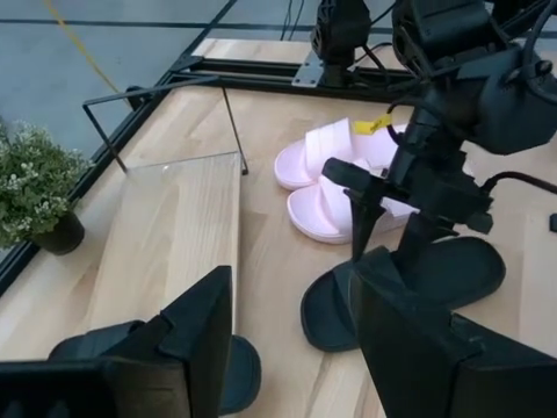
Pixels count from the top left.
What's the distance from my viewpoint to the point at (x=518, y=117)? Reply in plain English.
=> The depth is 30.0 cm.
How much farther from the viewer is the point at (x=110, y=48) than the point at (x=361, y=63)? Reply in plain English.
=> It's 195.1 cm deeper.
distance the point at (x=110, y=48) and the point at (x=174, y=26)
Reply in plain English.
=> My estimate is 50.0 cm.
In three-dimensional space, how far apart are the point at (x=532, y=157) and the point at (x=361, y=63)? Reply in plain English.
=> Best guess: 35.1 cm.
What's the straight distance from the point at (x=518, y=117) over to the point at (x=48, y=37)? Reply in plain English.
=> It's about 367.8 cm.
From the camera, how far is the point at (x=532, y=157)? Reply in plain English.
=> Depth: 56.1 cm.
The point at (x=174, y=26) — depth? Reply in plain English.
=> It's roughly 275.1 cm from the lens.
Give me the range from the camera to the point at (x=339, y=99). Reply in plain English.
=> Around 71.0 cm.
